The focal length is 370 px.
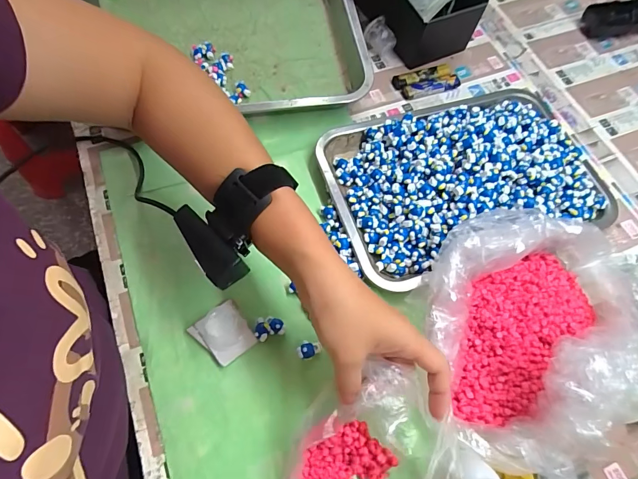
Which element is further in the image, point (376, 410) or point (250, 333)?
point (250, 333)

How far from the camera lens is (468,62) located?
0.546 m

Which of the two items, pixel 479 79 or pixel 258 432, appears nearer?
pixel 258 432

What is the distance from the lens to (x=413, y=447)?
0.287m

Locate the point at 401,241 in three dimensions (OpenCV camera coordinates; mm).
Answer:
(85, 3, 386)

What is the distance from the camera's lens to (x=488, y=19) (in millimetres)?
580

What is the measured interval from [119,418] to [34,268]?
0.613 ft

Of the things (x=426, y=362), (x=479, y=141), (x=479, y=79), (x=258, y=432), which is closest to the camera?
(x=426, y=362)

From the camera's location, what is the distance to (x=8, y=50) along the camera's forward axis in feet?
0.640

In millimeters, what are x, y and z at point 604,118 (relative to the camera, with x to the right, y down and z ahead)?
(381, -160, 504)

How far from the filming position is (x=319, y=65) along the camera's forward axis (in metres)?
0.533

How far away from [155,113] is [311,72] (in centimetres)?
31.3

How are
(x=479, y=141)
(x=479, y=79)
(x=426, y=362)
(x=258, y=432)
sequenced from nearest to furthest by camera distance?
(x=426, y=362)
(x=258, y=432)
(x=479, y=141)
(x=479, y=79)

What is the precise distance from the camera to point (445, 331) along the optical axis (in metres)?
0.325

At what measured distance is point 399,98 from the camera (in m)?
0.506

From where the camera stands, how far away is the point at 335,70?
52.6 centimetres

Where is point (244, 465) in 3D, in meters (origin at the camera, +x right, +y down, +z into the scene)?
(-0.063, 0.190, 0.304)

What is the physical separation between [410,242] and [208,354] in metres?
0.228

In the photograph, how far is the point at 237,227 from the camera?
0.920 feet

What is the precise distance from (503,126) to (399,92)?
0.146m

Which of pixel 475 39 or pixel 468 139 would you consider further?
pixel 475 39

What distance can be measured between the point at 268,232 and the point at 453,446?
0.688 feet
